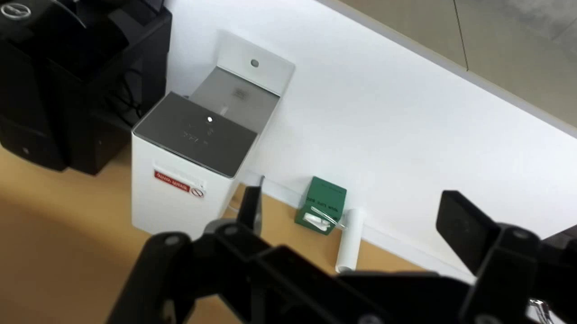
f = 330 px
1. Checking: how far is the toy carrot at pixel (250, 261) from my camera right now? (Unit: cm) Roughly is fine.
I don't see a toy carrot.
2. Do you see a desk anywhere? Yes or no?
Yes.
